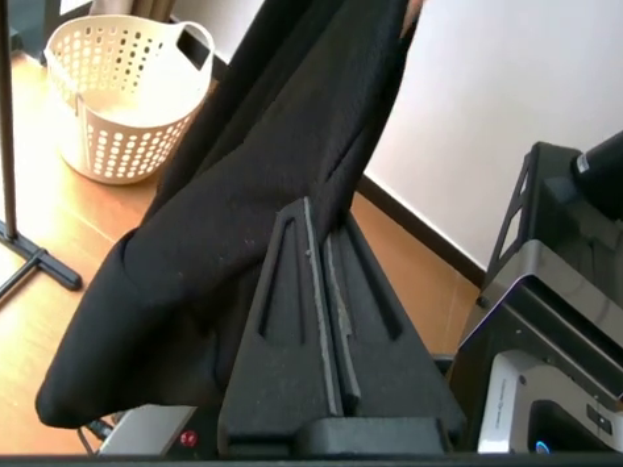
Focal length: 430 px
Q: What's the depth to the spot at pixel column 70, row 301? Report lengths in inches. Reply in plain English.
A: Looking through the camera, the spot at pixel column 70, row 301 is about 39.9in away.
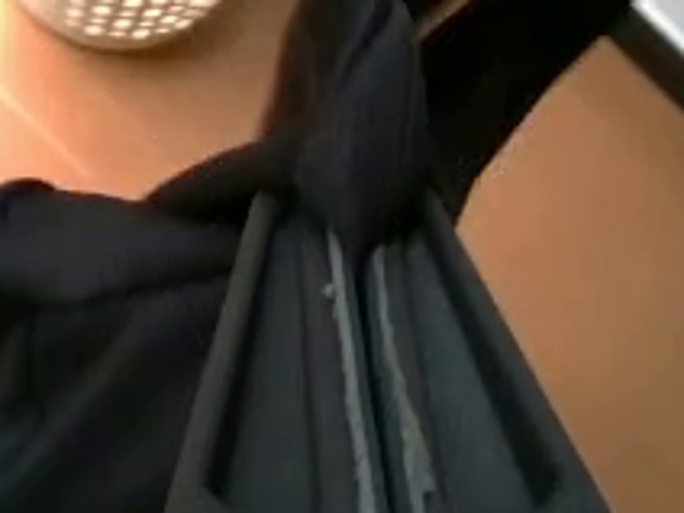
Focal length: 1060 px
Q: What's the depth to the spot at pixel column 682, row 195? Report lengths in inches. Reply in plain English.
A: Looking through the camera, the spot at pixel column 682, row 195 is about 66.8in away.
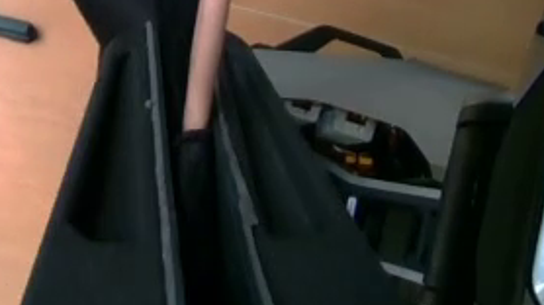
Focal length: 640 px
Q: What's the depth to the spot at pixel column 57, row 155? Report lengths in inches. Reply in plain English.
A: Looking through the camera, the spot at pixel column 57, row 155 is about 46.3in away.
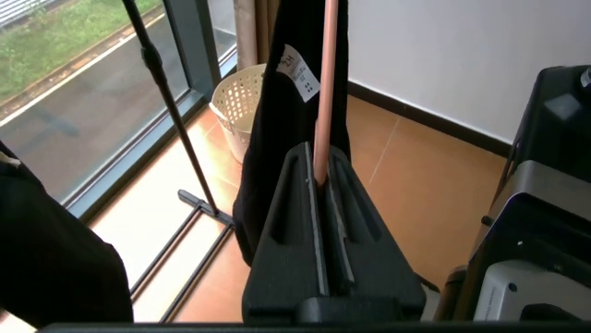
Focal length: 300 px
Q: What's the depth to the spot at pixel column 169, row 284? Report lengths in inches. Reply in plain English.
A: Looking through the camera, the spot at pixel column 169, row 284 is about 43.6in away.
